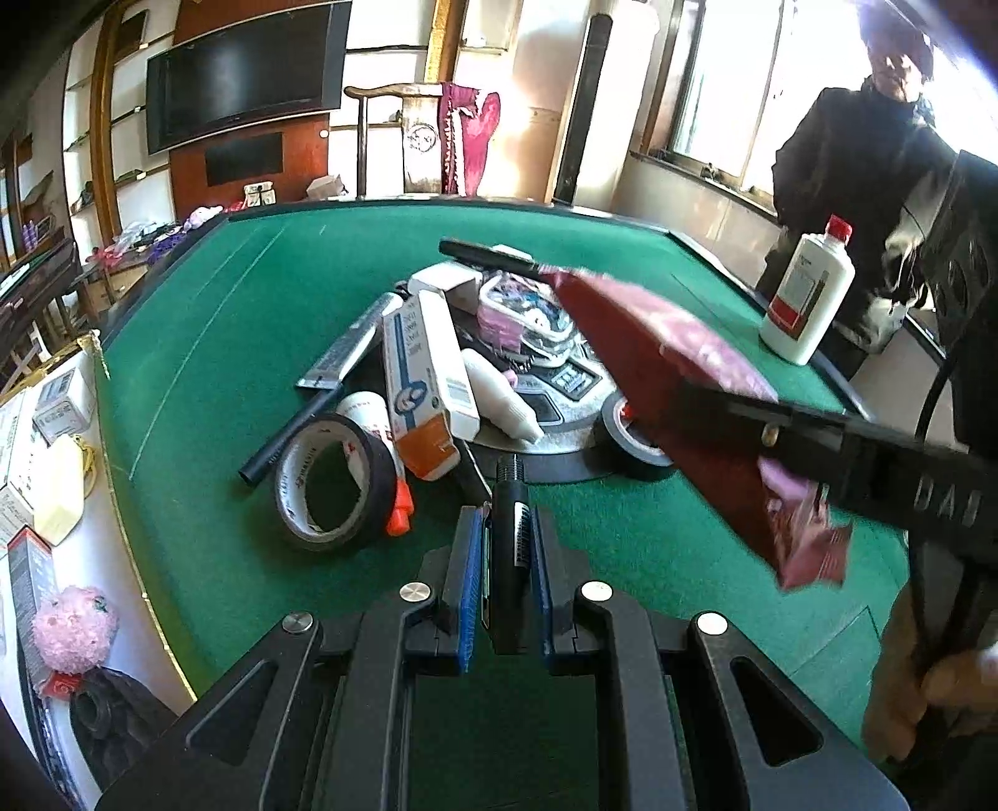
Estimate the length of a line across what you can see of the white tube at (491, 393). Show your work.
Real size ≈ 6.2 cm
Edges: (460, 354), (531, 444)
Apparent size = sqrt((531 - 460)^2 + (444 - 354)^2) = 115 px
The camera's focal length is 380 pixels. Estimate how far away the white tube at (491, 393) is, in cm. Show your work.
Depth = focal length * real size / apparent size = 380 * 6.2 / 115 = 20.5 cm
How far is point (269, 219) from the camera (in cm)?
44.1
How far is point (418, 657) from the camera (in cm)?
6.5
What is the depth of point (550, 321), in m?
0.24
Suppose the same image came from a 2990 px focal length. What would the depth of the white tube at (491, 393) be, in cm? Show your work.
Depth = focal length * real size / apparent size = 2990 * 6.2 / 115 = 161.2 cm
